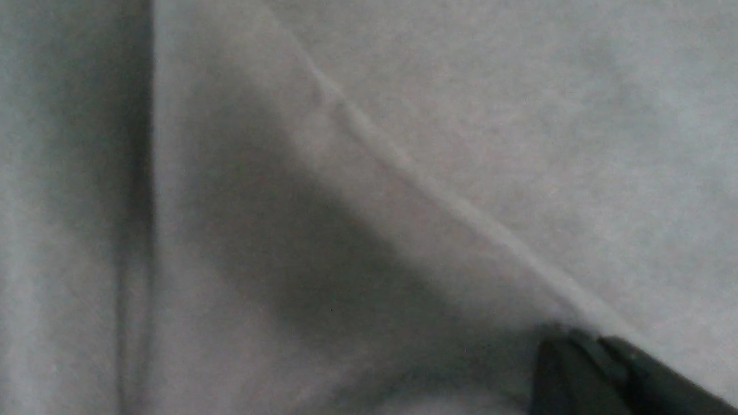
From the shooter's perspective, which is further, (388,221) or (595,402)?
(388,221)

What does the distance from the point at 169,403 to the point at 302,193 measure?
0.046 meters

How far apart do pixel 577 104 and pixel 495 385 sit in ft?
0.176

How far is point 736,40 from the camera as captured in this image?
0.115 m

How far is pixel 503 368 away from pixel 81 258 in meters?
0.080

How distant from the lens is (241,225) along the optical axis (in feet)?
0.356

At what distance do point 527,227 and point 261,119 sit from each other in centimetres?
5.2

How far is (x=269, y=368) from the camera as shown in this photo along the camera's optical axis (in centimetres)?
11.3

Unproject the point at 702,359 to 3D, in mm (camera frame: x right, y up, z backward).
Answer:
(65, -30, -124)

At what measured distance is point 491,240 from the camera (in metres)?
0.113

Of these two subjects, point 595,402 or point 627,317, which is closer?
point 595,402

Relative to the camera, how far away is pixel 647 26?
113 millimetres

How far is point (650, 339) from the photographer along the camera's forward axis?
122mm

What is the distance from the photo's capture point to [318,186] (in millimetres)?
108

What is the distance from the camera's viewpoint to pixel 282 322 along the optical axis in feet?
0.367

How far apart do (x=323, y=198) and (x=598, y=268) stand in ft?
0.175

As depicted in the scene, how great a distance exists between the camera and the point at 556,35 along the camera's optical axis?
0.112m

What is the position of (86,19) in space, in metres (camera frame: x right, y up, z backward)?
(-0.048, 0.032, -0.105)

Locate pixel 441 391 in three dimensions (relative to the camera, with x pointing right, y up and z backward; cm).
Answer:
(1.4, -3.4, -11.6)

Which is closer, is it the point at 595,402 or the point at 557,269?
the point at 595,402
